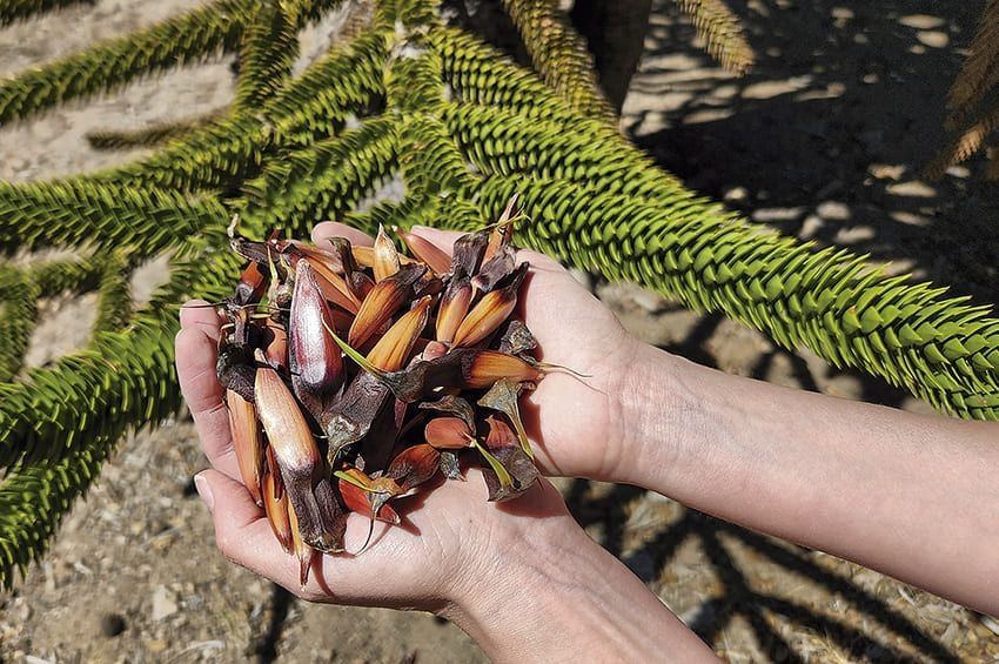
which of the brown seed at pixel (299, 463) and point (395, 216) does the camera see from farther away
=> point (395, 216)
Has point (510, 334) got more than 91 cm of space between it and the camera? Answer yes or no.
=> no
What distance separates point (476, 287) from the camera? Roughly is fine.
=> around 44 cm
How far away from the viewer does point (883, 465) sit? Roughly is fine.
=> around 44 cm
